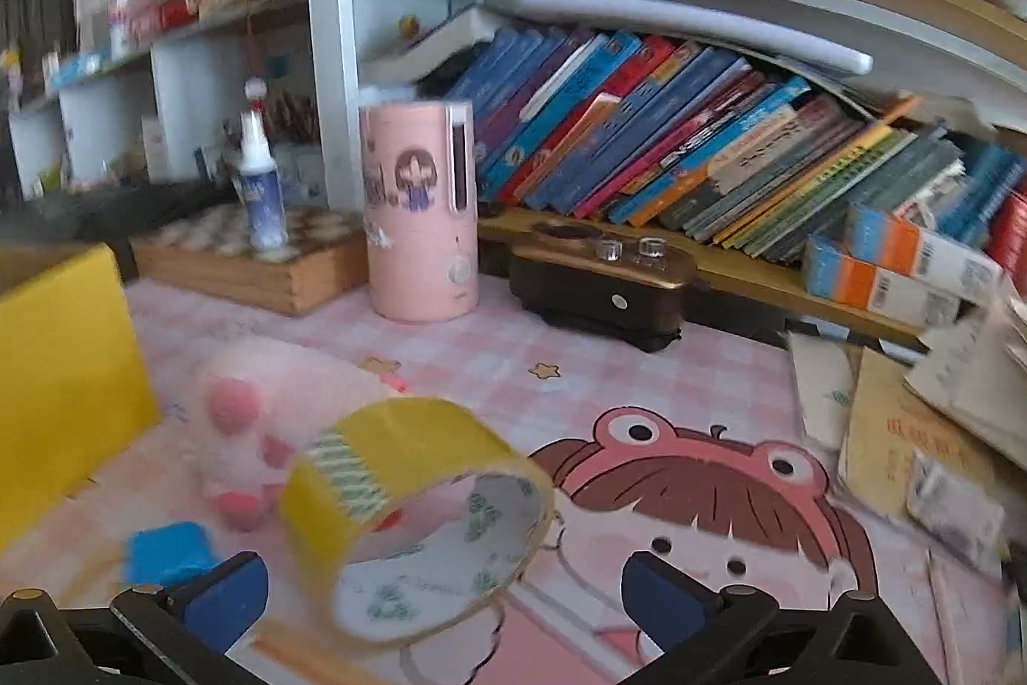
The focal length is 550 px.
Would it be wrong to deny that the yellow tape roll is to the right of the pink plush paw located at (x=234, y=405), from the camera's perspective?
yes

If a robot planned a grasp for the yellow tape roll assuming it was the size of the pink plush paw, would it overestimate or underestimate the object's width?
underestimate

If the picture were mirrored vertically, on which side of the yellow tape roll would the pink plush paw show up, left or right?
left

